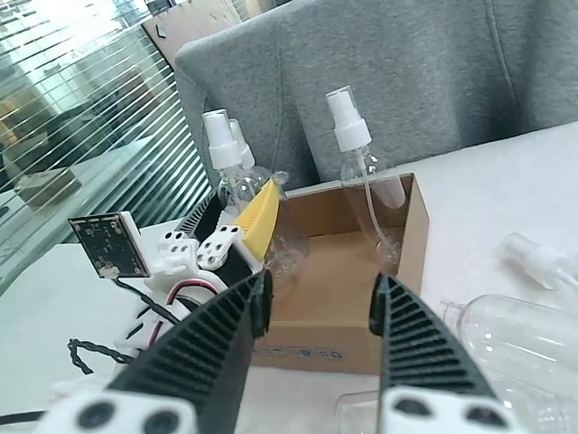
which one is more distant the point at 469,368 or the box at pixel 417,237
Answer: box at pixel 417,237
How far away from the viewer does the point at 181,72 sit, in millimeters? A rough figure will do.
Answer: 500
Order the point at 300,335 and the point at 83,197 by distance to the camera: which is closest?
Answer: point at 300,335
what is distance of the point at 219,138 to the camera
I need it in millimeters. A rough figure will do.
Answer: 309
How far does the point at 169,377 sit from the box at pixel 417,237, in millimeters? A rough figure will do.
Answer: 283
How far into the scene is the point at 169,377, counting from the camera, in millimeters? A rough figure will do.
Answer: 84
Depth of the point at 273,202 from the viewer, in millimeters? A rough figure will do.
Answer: 302
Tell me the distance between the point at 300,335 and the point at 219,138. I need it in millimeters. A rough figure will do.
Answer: 156
